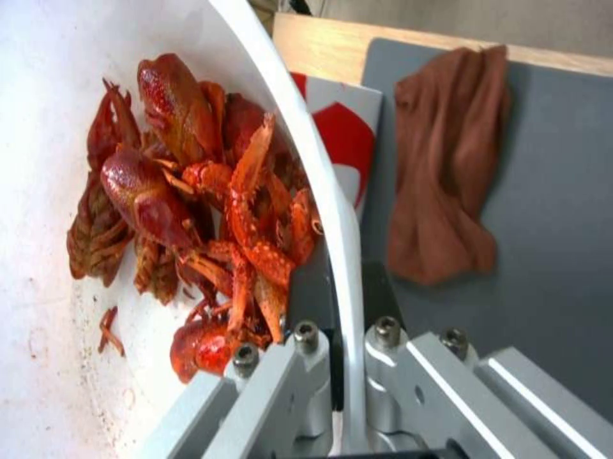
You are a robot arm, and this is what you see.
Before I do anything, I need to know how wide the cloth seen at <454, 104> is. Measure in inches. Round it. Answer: 4 inches.
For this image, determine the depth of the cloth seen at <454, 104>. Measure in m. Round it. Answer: 0.33 metres.
